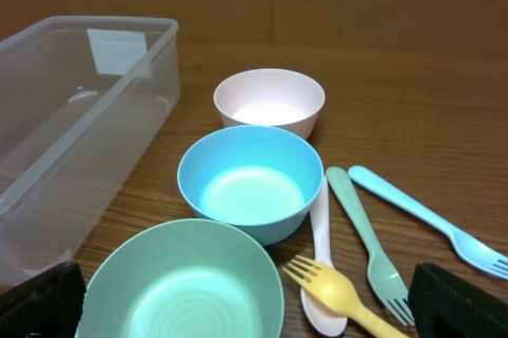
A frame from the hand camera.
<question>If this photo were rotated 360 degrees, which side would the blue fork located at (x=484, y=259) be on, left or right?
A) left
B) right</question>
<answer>B</answer>
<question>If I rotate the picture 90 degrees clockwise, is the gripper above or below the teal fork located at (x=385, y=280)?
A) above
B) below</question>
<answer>A</answer>
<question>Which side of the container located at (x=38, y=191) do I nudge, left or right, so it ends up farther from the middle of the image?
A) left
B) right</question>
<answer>B</answer>
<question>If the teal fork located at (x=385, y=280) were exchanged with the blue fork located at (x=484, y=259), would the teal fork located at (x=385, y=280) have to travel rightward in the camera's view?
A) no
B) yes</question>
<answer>B</answer>
